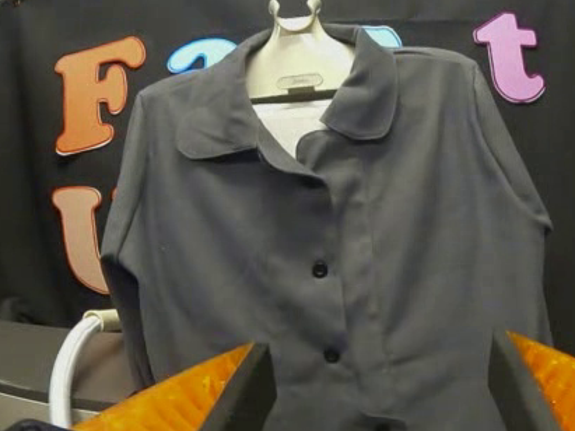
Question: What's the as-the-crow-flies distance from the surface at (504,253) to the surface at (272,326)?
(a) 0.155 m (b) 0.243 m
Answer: b

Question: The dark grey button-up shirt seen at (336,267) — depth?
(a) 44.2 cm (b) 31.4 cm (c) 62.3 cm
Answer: a

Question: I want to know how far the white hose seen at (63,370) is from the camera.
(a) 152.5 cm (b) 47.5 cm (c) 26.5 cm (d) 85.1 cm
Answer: b

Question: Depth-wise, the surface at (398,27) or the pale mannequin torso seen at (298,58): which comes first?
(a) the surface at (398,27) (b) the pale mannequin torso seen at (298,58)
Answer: b

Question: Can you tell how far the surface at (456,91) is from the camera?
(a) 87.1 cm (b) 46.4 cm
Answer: b

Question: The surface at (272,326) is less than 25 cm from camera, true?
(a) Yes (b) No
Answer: b

